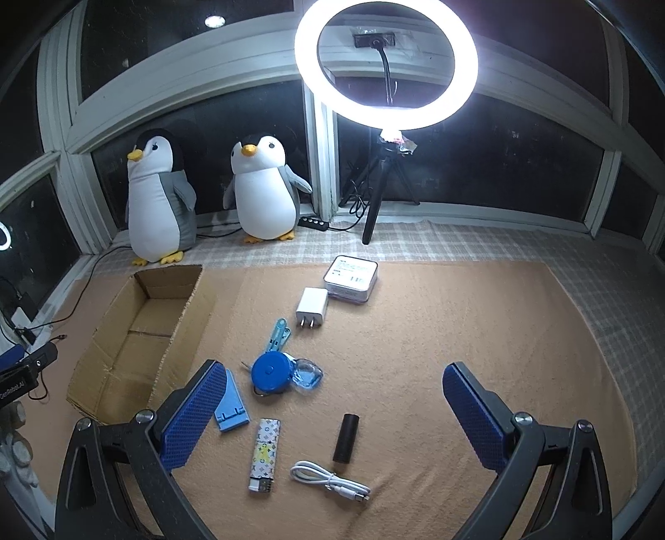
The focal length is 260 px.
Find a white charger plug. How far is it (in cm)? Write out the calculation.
Position in the image: (312, 308)
Edge pixels: (308, 326), (315, 287)
Size in pixels = sqrt((315 - 308)**2 + (326 - 287)**2) = 40 px
Physical size ~ 5.6 cm
Distance = focal length * physical size / size in pixels = 260 * 5.6 / 40 = 36.4 cm
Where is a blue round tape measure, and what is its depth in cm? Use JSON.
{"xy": [272, 373], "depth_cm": 26.5}
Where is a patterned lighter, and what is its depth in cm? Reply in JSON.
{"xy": [265, 455], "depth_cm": 20.6}
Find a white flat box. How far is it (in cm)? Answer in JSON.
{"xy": [351, 276], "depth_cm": 37.1}
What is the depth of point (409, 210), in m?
0.552
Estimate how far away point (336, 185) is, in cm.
51.0
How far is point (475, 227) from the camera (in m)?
0.528
